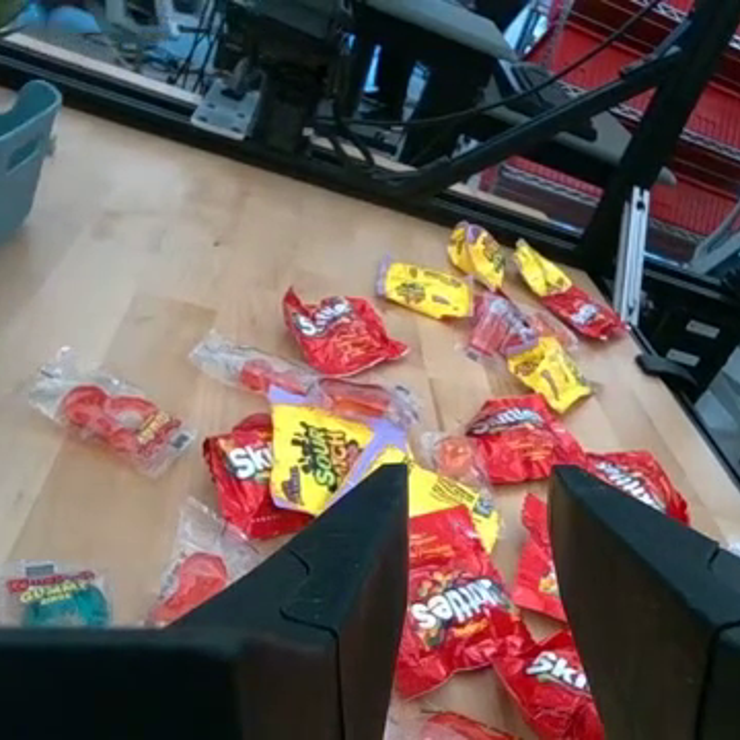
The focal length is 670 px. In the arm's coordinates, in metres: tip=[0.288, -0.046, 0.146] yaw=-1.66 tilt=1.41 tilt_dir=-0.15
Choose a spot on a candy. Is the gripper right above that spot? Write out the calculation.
Candy: at (338, 329)
Spot straight below the gripper: below the image
Gap right in the image ≈ -0.025 m
Gap up in the image ≈ 0.299 m
Image right, in the arm's axes = (cos(yaw), sin(yaw)) = (cos(-1.66), sin(-1.66)) = (-0.089, -0.996)
Image up, in the arm's axes = (-sin(yaw), cos(yaw)) = (0.996, -0.089)
Move = gap right * image right + gap up * image up = -0.025 * (-0.089, -0.996) + 0.299 * (0.996, -0.089) = (0.300, -0.002) m
Goal = tip + move = (0.288, -0.046) + (0.300, -0.002) = (0.588, -0.048) m
Length of the move = sqrt(0.300^2 + (-0.002)^2) = 0.300 m
Lined up (within 0.02 m)? 0.300 >= 0.02, so no
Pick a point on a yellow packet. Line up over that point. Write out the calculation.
Yellow packet: at (543, 368)
Spot straight below the gripper: below the image
Gap right in the image ≈ 0.121 m
Gap up in the image ≈ 0.328 m
Image right, in the arm's axes = (cos(yaw), sin(yaw)) = (cos(-1.66), sin(-1.66)) = (-0.089, -0.996)
Image up, in the arm's axes = (-sin(yaw), cos(yaw)) = (0.996, -0.089)
Move = gap right * image right + gap up * image up = 0.121 * (-0.089, -0.996) + 0.328 * (0.996, -0.089) = (0.316, -0.150) m
Goal = tip + move = (0.288, -0.046) + (0.316, -0.150) = (0.604, -0.196) m
Length of the move = sqrt(0.316^2 + (-0.150)^2) = 0.350 m
Already lined up (within 0.02 m)? 0.350 >= 0.02, so no
